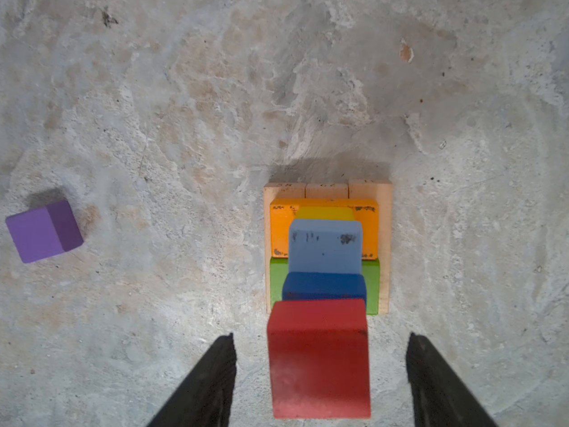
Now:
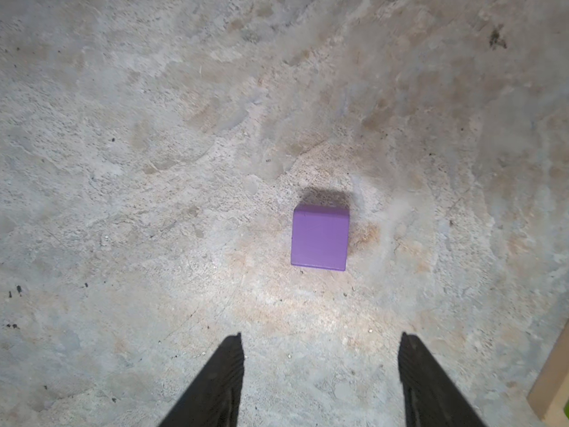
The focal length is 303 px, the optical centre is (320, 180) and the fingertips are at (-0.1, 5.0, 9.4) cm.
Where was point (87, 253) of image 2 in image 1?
out of view
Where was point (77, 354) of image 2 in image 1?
out of view
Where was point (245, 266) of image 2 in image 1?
[13, 280]
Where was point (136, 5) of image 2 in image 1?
out of view
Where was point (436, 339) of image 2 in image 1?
[181, 279]
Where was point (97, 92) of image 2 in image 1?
out of view
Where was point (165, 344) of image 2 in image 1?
out of view
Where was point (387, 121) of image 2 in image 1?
[61, 117]
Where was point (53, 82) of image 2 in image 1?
out of view
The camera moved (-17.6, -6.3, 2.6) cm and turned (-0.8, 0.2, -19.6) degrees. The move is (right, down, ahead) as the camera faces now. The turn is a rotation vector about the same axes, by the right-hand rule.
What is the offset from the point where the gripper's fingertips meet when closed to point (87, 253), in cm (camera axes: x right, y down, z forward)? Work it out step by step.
Match in image 1: out of view, so can't triangulate
Estimated depth ≈ 19.3 cm
Right of the camera ≈ -14.8 cm
Down from the camera ≈ 4.3 cm
Offset = (right, down, depth) - fingertips = (-14.8, 4.3, 19.3) - (-0.1, 5.0, 9.4) = (-14.7, -0.7, 9.9) cm
Would closing now pinch that exact spot? no
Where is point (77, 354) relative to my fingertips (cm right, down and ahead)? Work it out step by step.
Match in image 1: out of view, so can't triangulate
Estimated depth ≈ 20.5 cm
Right of the camera ≈ -16.5 cm
Down from the camera ≈ 10.9 cm
Offset = (right, down, depth) - fingertips = (-16.5, 10.9, 20.5) - (-0.1, 5.0, 9.4) = (-16.4, 5.9, 11.1) cm
Would closing now pinch that exact spot? no
